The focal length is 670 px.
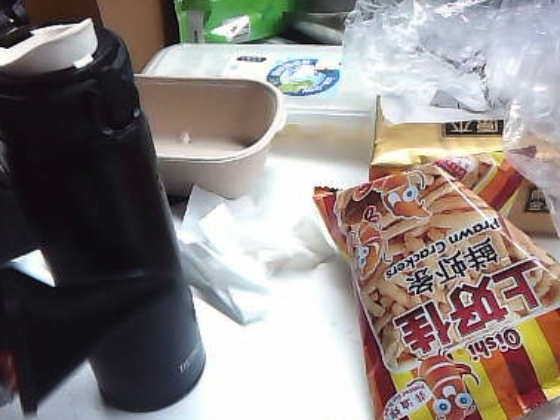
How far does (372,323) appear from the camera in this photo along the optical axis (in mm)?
368

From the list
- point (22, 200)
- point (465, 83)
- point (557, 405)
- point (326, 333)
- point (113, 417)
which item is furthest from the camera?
point (465, 83)

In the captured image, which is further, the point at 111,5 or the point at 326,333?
the point at 111,5

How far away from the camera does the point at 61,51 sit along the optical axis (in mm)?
242

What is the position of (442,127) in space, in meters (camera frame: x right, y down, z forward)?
(0.109, -0.055, 0.461)

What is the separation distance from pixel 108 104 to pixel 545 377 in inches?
9.47

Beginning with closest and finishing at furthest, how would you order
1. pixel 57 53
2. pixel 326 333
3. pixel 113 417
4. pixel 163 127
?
pixel 57 53 < pixel 113 417 < pixel 326 333 < pixel 163 127

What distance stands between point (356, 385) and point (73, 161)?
20.7 centimetres

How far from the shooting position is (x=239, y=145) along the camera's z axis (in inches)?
21.87

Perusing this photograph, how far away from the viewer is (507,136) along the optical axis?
1.236 feet

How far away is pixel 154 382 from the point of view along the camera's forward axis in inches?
13.98

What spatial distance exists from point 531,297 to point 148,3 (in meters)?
0.449

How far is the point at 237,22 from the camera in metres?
0.672

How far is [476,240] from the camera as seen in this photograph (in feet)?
1.161

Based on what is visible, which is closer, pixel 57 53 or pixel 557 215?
pixel 57 53

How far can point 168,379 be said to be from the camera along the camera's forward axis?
0.359 m

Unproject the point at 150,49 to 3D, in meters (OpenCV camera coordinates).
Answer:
(-0.123, -0.151, 0.650)

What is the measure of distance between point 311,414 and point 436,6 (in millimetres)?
281

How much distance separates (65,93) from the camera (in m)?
0.243

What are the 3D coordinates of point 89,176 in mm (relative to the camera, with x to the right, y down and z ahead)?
(-75, -13, 266)

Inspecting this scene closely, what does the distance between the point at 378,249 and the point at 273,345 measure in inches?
3.49

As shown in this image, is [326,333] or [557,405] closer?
[557,405]

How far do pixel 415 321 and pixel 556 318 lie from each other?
68 millimetres
